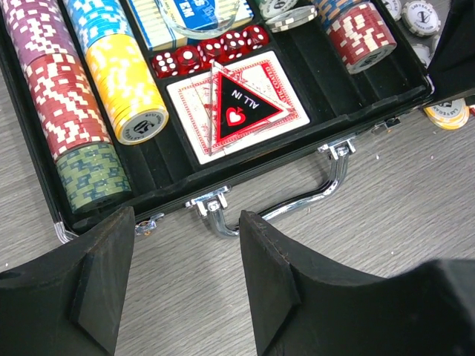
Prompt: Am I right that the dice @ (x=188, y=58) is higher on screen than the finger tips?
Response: yes

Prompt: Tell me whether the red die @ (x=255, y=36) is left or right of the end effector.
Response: right

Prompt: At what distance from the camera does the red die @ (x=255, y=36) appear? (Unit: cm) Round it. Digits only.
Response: 25

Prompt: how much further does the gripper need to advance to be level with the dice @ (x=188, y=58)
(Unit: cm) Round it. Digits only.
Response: 14

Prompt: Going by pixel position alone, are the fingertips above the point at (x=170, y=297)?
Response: yes

